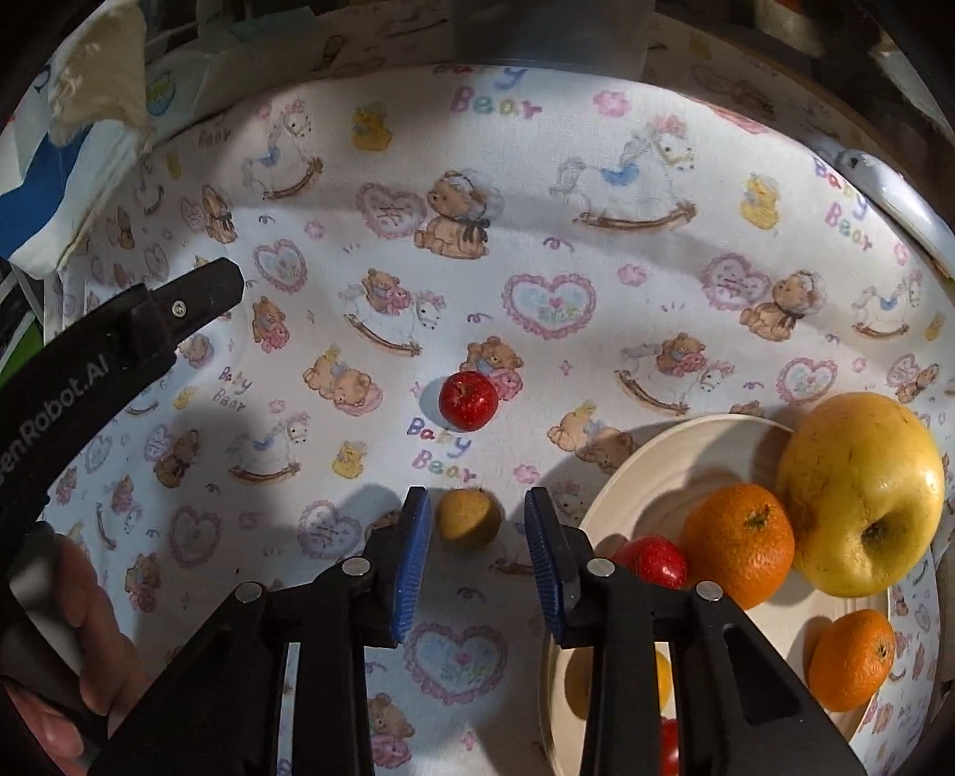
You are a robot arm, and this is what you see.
If y counts upward from the bottom of the image, does min(y of the small red fruit @ [469, 400], y of the small tan fruit @ [469, 517]) equal the y of the small red fruit @ [469, 400]?
=> no
Sweeping your eyes across from the left edge, would the cream plate @ [633, 460] be seen after or before the midpoint?
=> after
Is a small rightward camera yaw a good way to centre the cream plate @ [633, 460]?
=> yes
